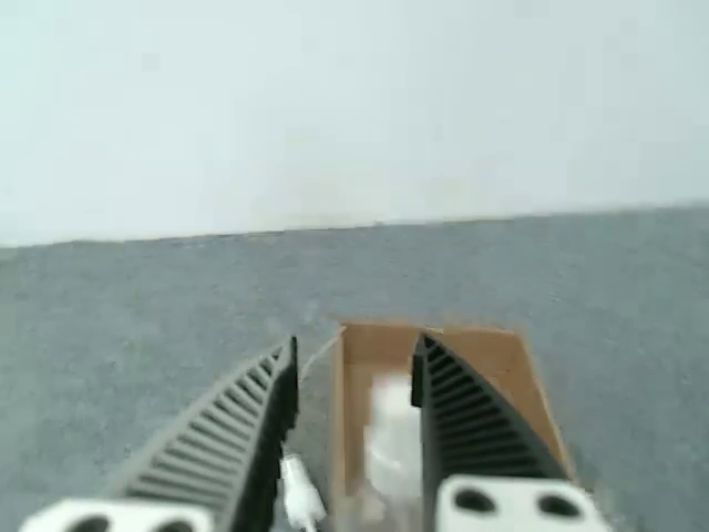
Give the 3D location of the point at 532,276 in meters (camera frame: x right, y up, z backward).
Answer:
(0.192, -0.008, -0.543)

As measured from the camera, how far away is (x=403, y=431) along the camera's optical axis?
0.365 meters

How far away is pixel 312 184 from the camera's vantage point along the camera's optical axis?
0.589 metres

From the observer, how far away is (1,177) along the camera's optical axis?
1.721ft

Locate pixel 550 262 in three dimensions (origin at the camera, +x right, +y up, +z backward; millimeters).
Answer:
(217, 8, -556)

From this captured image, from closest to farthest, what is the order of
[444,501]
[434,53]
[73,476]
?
[444,501] → [73,476] → [434,53]

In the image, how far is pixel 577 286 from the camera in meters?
0.535

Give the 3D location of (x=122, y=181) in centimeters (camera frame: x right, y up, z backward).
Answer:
(-25.4, 9.7, -54.9)

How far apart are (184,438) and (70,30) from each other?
0.454m

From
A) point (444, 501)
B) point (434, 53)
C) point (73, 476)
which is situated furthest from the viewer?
point (434, 53)

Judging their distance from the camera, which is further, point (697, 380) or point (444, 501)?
point (697, 380)

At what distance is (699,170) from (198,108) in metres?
0.623

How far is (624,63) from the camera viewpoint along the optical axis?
1.747 feet

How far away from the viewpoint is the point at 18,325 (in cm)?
44.0

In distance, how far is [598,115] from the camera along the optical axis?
1.893 feet

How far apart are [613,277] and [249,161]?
418 millimetres

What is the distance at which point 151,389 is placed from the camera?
41.3cm

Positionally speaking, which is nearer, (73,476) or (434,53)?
(73,476)

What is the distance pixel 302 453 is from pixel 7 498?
0.200 meters

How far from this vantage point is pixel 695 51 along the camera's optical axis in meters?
0.526

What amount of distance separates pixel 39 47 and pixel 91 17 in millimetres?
56

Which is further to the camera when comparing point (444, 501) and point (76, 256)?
point (76, 256)

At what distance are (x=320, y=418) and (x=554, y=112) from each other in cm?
42.6
